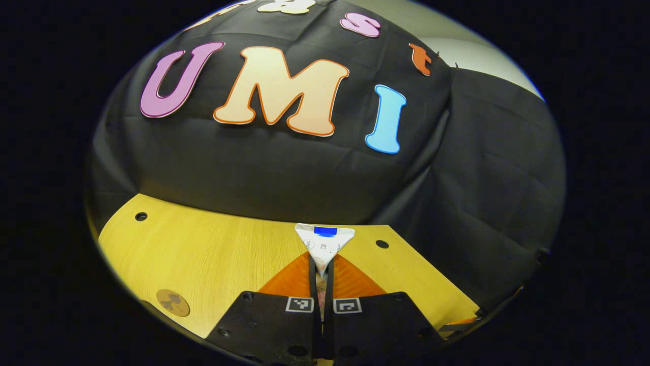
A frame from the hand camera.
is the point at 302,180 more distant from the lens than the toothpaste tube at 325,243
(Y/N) Y
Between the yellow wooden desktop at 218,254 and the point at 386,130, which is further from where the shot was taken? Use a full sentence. Between the point at 386,130 and the yellow wooden desktop at 218,254, the object deeper in the scene is the point at 386,130.
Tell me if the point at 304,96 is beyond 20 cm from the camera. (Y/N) Y
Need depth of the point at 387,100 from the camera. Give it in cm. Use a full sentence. The point at 387,100 lies at roughly 47.2 cm from the camera.
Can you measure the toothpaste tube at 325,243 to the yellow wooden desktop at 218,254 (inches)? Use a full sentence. Taking depth into account, the toothpaste tube at 325,243 and the yellow wooden desktop at 218,254 are 13.5 in apart.
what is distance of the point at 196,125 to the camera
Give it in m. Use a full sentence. The z-distance from the camera to the point at 196,125 is 0.310 m.
